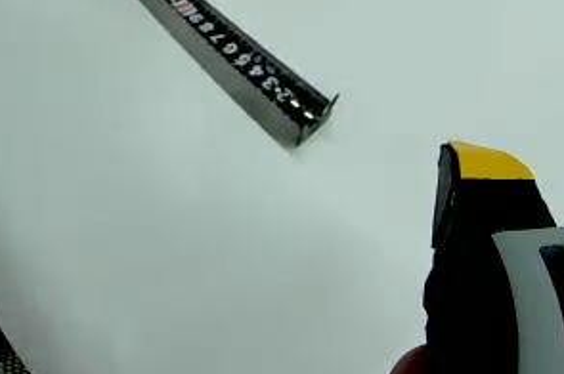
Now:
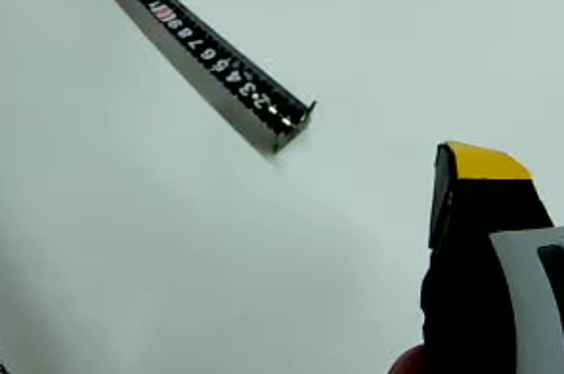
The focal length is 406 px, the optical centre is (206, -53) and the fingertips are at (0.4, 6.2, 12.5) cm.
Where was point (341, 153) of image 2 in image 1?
[359, 148]
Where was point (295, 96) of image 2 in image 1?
[317, 90]
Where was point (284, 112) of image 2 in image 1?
[306, 105]
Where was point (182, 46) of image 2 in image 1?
[204, 40]
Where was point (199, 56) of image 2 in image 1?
[222, 50]
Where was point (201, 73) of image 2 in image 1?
[224, 67]
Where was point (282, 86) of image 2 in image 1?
[304, 81]
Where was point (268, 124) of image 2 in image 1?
[291, 117]
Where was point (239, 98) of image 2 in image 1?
[262, 91]
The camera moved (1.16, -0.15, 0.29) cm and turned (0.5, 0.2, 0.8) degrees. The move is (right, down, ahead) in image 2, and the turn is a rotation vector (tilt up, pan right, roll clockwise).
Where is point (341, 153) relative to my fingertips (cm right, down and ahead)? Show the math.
Match in image 1: (359, 148)
Lens distortion: too large to triangulate
Depth: about 16.6 cm
Right of the camera: about 6.3 cm
Down from the camera: about 9.7 cm
Offset = (right, down, depth) - fingertips = (6.3, 9.7, 16.6) - (0.4, 6.2, 12.5) = (5.9, 3.5, 4.1) cm
Would the fingertips close on that exact spot? no
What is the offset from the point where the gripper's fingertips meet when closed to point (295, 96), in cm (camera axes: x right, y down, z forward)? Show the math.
Match in image 1: (317, 90)
Lens distortion: too large to triangulate
Depth: about 18.2 cm
Right of the camera: about 4.2 cm
Down from the camera: about 7.2 cm
Offset = (right, down, depth) - fingertips = (4.2, 7.2, 18.2) - (0.4, 6.2, 12.5) = (3.8, 1.0, 5.7) cm
Would the fingertips close on that exact spot? no
